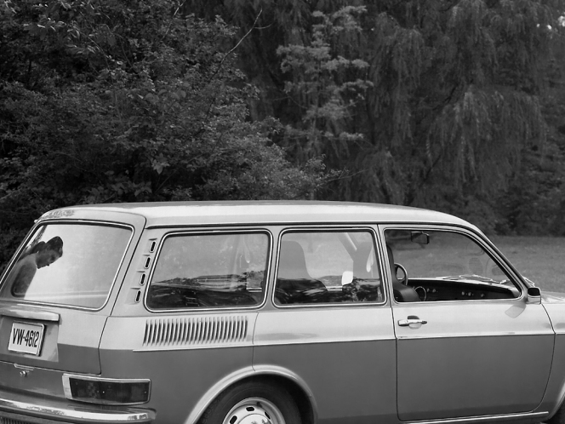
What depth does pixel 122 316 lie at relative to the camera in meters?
5.99

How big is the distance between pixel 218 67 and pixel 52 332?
32.0 feet

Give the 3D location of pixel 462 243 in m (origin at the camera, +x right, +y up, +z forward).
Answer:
(1.20, -0.21, 7.40)

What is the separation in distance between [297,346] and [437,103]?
29.9 m

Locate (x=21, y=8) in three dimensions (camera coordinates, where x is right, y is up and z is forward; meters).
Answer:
(-3.75, 2.93, 16.17)

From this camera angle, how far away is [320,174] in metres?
18.0

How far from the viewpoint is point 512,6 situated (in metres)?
33.7

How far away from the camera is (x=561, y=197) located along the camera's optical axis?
50195 mm

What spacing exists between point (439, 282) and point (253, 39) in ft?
87.2

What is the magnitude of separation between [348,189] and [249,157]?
18599 millimetres

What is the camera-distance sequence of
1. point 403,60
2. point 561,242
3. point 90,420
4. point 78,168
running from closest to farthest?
point 90,420 → point 78,168 → point 403,60 → point 561,242

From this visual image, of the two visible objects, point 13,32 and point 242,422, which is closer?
point 242,422

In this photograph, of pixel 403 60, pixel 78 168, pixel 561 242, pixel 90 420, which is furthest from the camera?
pixel 561 242

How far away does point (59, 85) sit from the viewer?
15679 mm

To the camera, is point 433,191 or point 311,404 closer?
point 311,404

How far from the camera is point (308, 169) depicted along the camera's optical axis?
18.8 m

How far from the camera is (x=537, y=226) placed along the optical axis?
5043 centimetres

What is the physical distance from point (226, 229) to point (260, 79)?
27.4 m

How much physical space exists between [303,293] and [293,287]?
7 centimetres

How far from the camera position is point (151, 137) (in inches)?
547

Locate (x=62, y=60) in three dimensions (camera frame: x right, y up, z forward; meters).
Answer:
(-3.16, 2.18, 16.14)

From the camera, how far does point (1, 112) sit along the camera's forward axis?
53.8 ft

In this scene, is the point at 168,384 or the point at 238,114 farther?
the point at 238,114
